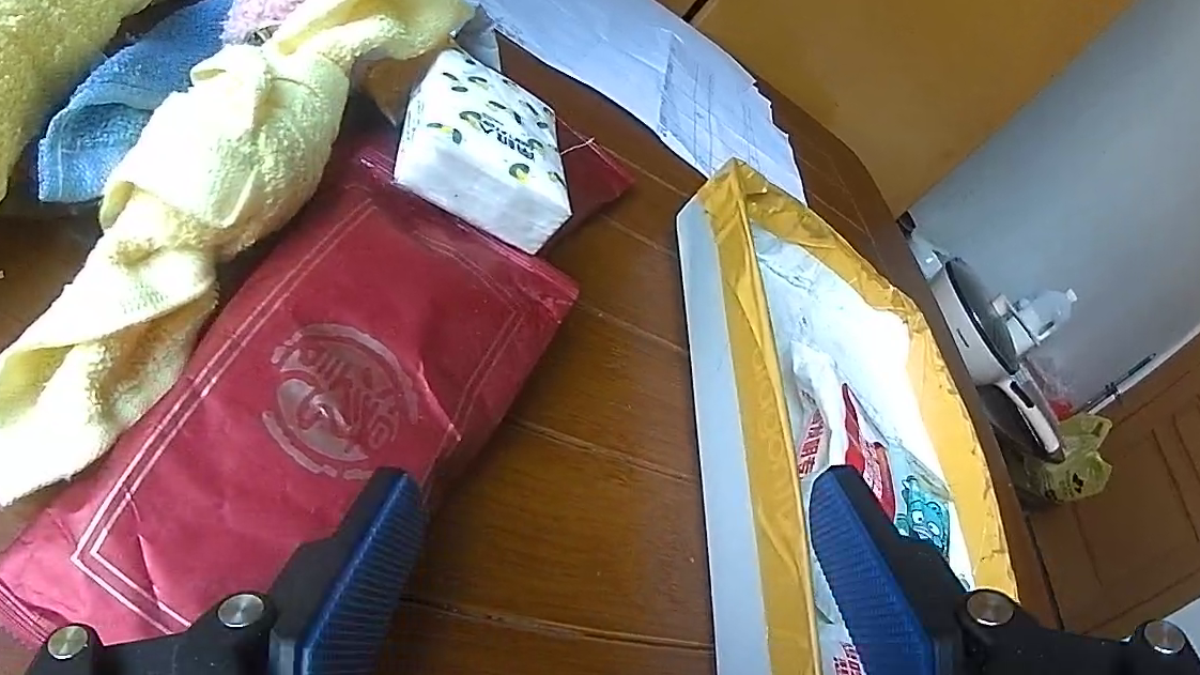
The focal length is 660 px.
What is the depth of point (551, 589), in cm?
17.2
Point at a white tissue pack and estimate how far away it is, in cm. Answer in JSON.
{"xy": [488, 157], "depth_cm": 18.8}
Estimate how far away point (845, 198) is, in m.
0.60
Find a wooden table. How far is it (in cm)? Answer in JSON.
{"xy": [584, 457], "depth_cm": 21.1}
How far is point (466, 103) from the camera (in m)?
0.20
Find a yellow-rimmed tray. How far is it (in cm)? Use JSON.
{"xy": [712, 414], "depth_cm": 24.3}
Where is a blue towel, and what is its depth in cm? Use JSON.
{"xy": [113, 93], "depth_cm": 13.5}
